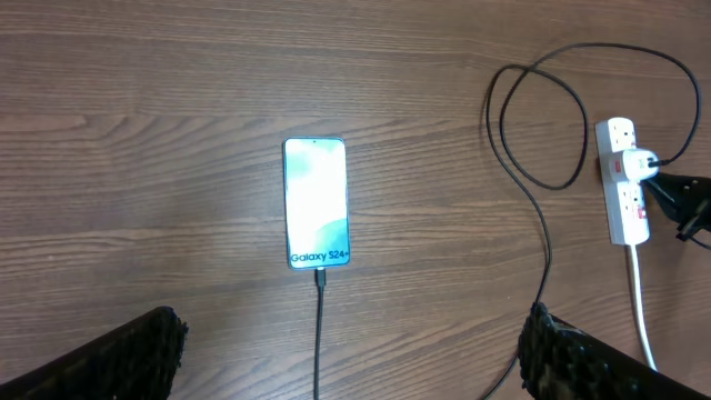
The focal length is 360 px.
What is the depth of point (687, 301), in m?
0.64
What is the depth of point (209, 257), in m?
0.41
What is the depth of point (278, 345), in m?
0.42
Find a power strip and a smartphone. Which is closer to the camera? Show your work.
Power strip: at (616, 135), depth ≈ 58.1 cm
Smartphone: at (314, 155), depth ≈ 44.6 cm
Compare the depths: 44.6 < 58.1
Closer: smartphone
